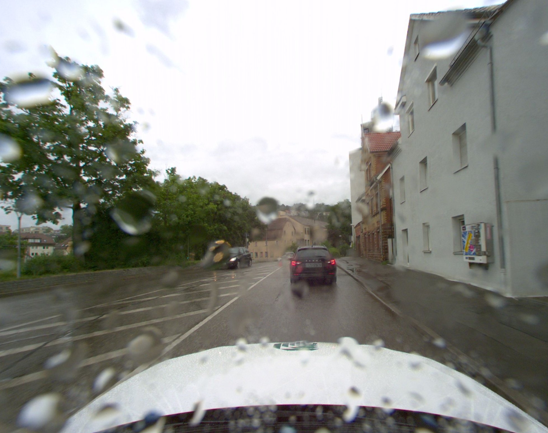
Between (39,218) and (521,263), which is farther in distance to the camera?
(39,218)

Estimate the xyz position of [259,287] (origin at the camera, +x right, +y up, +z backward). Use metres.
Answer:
(-0.50, -2.53, -9.63)

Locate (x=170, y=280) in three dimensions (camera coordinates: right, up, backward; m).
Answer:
(-4.66, -2.89, -12.40)

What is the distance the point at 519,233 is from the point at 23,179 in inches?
779

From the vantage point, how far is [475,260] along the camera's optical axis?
679 cm

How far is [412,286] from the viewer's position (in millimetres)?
8078

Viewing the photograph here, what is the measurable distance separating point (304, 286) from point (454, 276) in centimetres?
491

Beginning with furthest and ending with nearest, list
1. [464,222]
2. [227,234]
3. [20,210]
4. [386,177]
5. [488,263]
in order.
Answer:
[227,234], [386,177], [20,210], [464,222], [488,263]

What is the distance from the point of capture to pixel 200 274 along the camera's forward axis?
15.3 meters

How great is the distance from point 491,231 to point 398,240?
8145 mm

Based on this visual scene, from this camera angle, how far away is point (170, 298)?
7.93 meters

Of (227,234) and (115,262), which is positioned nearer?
(115,262)

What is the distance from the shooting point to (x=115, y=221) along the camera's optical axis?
15211 millimetres

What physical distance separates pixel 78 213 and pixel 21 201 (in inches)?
99.6

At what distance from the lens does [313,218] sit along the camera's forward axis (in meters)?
44.5

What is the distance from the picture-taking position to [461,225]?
24.2ft

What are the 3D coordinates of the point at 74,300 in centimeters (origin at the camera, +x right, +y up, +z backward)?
(-569, -240, -799)

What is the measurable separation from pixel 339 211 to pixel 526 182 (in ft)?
232

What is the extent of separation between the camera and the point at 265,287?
9.76 m

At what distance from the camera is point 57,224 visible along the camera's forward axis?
1594 cm

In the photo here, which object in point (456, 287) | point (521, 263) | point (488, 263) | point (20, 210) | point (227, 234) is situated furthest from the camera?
point (227, 234)

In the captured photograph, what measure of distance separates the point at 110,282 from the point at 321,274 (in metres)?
9.43
